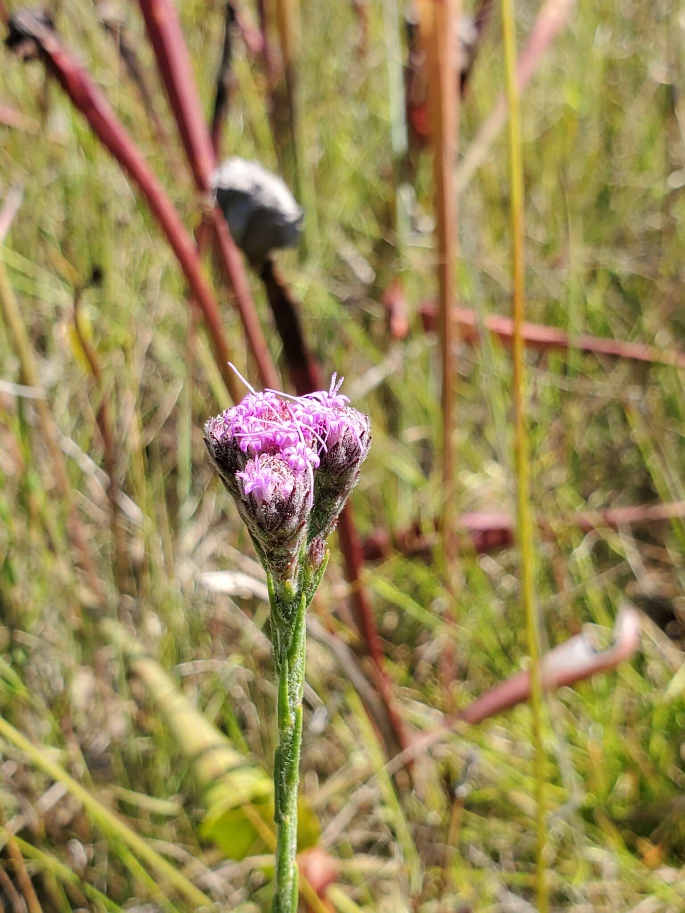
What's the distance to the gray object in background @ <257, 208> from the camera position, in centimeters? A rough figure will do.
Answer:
33 cm.
